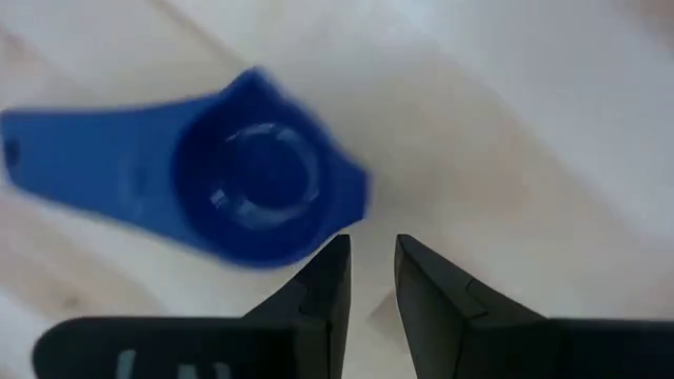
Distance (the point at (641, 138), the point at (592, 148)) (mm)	15
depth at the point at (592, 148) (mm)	110
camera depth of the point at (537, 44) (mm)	105
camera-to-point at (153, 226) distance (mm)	103
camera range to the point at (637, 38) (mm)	102
